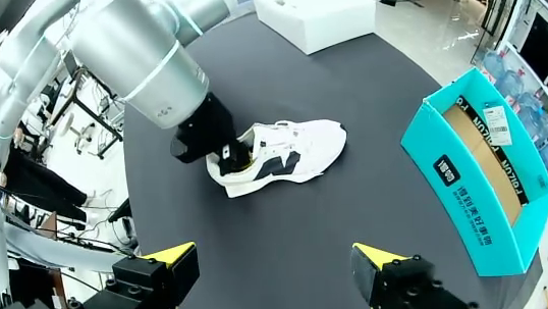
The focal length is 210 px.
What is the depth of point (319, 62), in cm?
58.4
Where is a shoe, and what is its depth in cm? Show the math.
Location: (292, 152)
Endpoints: (271, 124), (282, 179)
Apparent span = √((282 - 271)² + (179 - 124)²) = 56 px
True span ≈ 10.9 cm
Distance from the camera = focal length · true span / apparent span = 210 · 10.9 / 56 = 40.9 cm
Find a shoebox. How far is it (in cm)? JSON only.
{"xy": [441, 143], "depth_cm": 30.7}
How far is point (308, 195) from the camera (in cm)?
43.1
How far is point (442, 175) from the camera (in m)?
0.34
